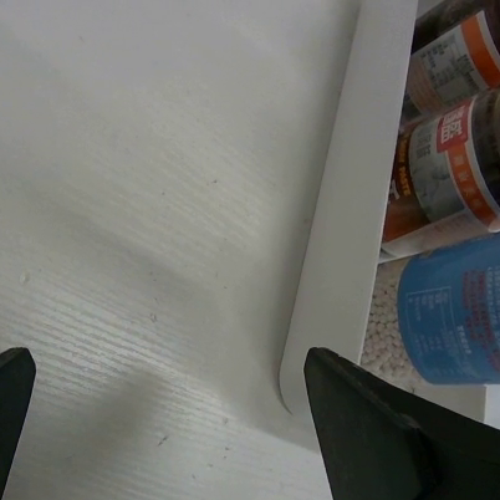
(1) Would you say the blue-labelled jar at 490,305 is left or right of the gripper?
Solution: right
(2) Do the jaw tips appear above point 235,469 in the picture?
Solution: yes
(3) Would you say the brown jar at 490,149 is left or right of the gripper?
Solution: right
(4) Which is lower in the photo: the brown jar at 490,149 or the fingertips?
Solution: the fingertips
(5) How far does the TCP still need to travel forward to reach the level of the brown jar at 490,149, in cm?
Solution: 8.8 cm
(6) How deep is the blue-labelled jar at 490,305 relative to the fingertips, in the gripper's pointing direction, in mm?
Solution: 23 mm
